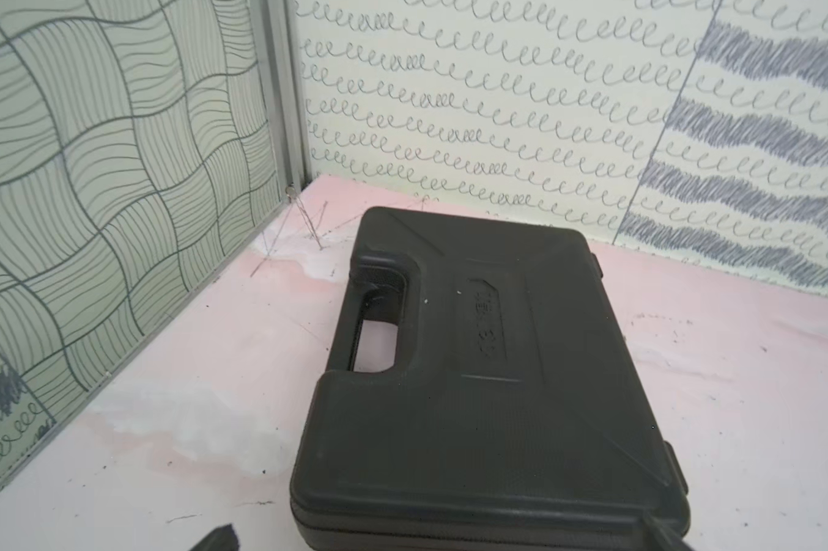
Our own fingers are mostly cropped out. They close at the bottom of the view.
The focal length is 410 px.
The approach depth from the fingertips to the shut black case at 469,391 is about 4 in.
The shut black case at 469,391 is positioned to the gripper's right.
